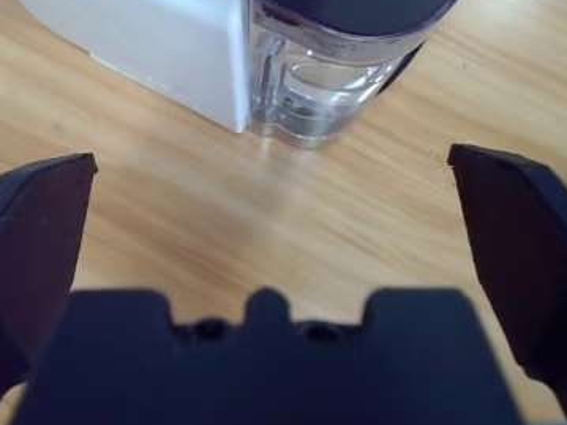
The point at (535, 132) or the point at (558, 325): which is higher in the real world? the point at (558, 325)
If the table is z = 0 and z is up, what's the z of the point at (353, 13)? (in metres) about 0.167 metres
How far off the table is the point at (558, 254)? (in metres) about 0.243 metres
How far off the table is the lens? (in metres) about 0.320 metres
